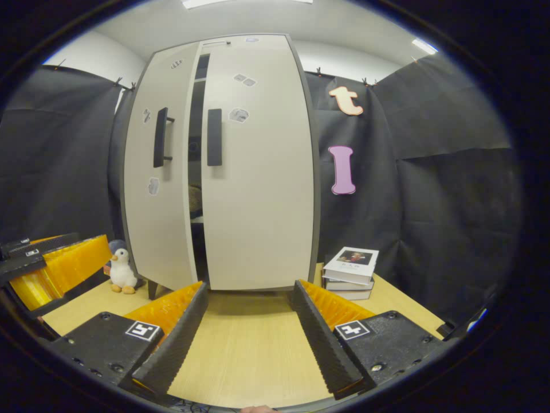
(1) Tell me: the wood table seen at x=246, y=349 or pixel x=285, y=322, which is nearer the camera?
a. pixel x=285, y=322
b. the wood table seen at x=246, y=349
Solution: b
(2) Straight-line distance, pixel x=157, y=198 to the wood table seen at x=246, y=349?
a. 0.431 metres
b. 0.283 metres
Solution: a
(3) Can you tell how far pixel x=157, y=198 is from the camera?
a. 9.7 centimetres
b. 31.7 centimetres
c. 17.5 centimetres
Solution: b
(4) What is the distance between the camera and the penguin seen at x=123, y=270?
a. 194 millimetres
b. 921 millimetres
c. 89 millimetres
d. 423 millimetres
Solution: d
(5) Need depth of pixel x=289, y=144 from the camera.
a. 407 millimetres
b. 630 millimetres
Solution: a
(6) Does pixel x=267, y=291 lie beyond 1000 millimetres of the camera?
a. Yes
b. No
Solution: b
